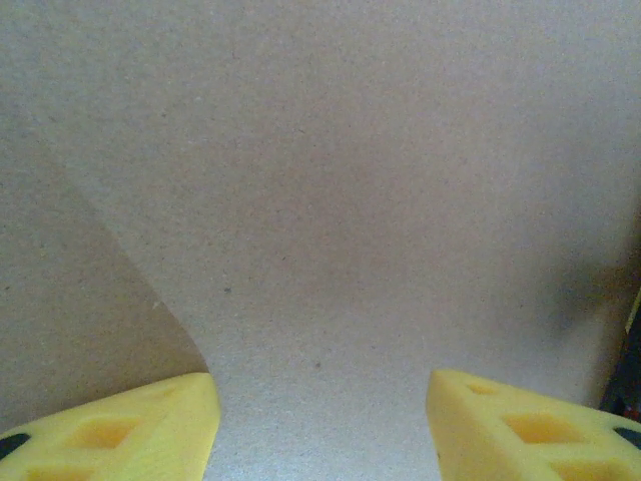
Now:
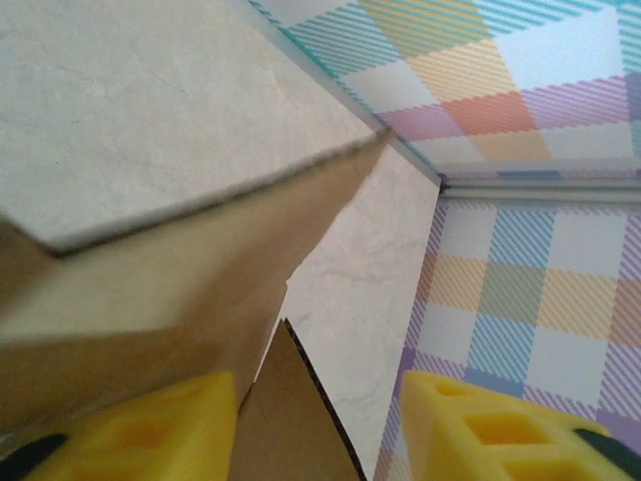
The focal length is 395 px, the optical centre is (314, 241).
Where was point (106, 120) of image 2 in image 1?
out of view
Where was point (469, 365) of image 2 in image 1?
out of view
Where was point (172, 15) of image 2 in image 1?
out of view
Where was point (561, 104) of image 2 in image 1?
out of view
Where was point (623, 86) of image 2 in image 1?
out of view
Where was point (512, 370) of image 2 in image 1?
out of view
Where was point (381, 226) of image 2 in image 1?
out of view
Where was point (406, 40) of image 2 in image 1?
out of view
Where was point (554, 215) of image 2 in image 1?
out of view
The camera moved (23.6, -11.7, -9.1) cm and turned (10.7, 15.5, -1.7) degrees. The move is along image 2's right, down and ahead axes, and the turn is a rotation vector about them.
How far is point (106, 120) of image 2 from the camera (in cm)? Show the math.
In image 1: out of view, so can't triangulate
Depth by eye ≈ 27.6 cm
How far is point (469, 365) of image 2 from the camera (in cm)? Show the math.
In image 1: out of view, so can't triangulate
Depth by eye ≈ 62.7 cm
